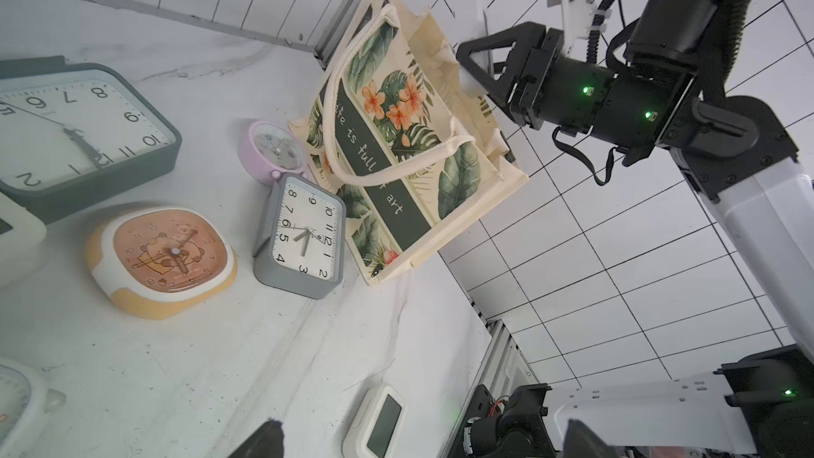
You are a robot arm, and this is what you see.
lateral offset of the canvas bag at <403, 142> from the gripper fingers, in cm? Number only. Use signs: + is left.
+1.5
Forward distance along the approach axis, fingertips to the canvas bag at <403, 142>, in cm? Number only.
35.0
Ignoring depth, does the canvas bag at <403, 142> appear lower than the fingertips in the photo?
no
